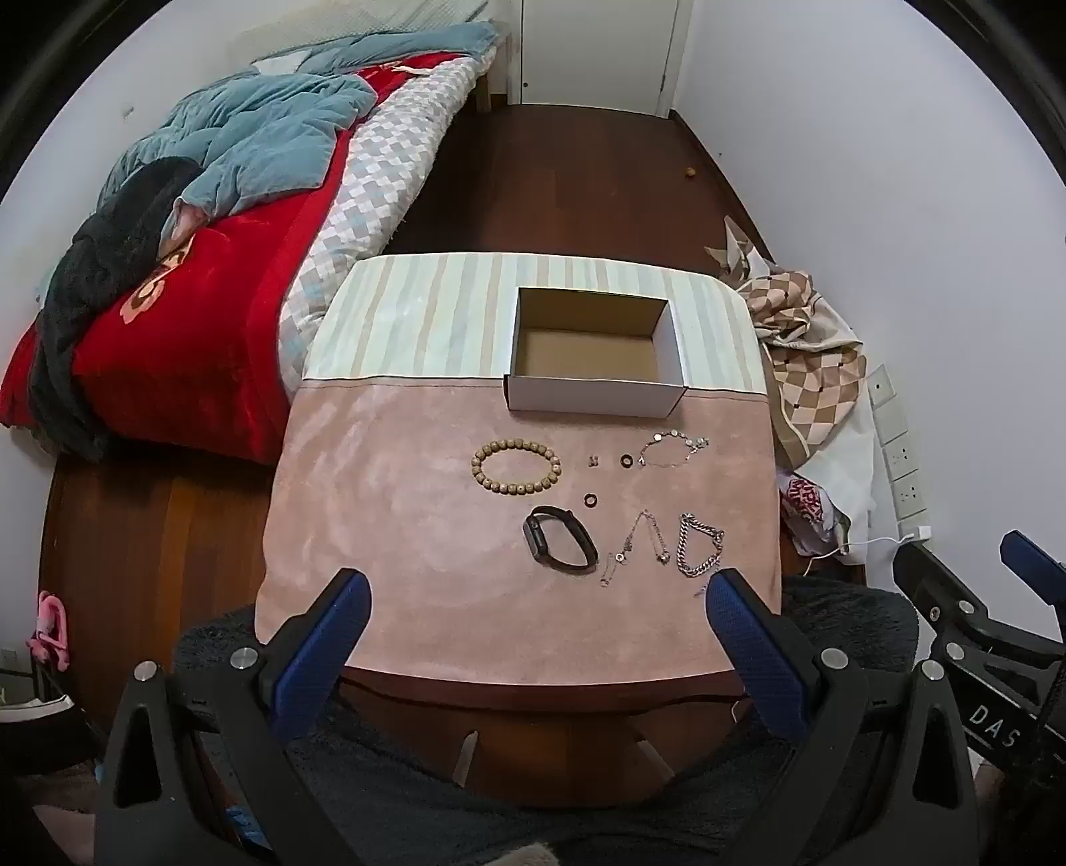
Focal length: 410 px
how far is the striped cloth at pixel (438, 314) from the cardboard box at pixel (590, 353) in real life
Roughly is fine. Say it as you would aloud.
twenty centimetres
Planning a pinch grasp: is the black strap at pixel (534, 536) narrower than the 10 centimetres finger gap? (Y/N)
Y
